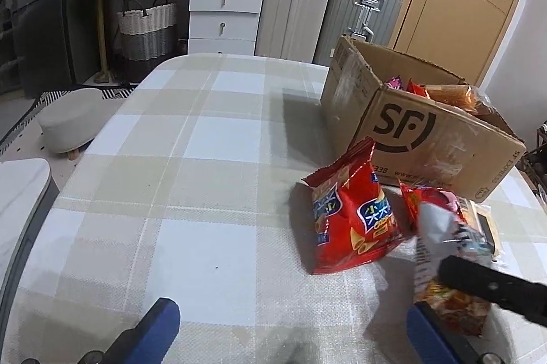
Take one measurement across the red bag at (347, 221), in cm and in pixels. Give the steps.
Physical size ~ 8.3 cm
Endpoints: (331, 165), (360, 264)
Size in pixels = sqrt((360 - 331)**2 + (264 - 165)**2) = 103 px
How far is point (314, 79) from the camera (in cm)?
45.0
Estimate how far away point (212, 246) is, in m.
0.199
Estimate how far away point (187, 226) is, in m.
0.206
